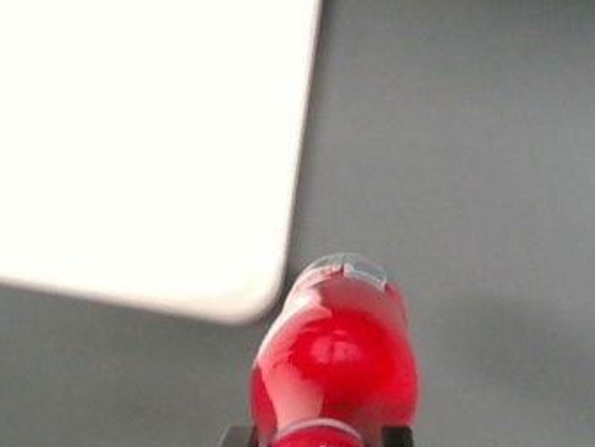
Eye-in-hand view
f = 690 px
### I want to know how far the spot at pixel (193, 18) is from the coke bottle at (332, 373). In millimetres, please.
Estimated: 328 mm.

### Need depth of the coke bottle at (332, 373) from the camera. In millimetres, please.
About 180 mm.

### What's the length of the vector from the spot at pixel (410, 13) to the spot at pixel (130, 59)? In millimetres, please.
Roughly 184 mm in a straight line.

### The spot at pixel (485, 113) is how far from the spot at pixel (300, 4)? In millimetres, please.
My estimate is 136 mm.

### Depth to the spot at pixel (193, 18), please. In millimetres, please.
It's 449 mm away.

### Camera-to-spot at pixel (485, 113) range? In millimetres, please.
424 mm, roughly.

